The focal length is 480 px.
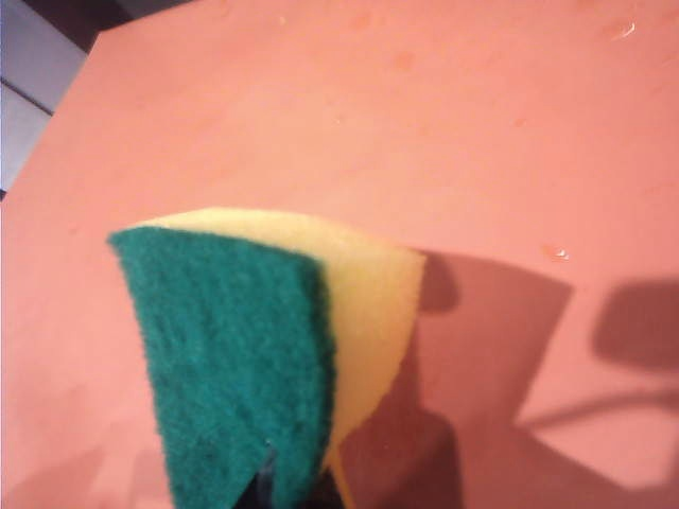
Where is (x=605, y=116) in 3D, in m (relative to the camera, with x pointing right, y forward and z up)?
(0.097, 0.181, 0.051)

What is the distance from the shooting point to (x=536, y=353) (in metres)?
0.156

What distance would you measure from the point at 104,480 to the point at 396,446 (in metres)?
0.148

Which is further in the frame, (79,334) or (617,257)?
(79,334)

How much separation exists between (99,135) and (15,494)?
263 millimetres

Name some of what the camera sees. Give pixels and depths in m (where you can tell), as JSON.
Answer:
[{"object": "sponge", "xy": [265, 338]}, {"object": "table", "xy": [477, 126], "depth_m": 0.207}]

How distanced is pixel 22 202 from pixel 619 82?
442 millimetres

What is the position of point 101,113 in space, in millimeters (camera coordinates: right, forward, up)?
(-205, 406, 117)

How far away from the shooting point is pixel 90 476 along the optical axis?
0.757ft

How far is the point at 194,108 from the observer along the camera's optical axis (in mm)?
333

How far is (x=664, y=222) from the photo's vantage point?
15.4 centimetres

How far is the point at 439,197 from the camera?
20.1 centimetres

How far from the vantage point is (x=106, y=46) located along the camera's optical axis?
47.0 cm

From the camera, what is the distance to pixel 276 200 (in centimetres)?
25.1

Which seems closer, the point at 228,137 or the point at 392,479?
the point at 392,479

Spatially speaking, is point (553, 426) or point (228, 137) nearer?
point (553, 426)

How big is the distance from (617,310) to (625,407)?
29mm

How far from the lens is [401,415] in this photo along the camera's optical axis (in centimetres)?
16.9
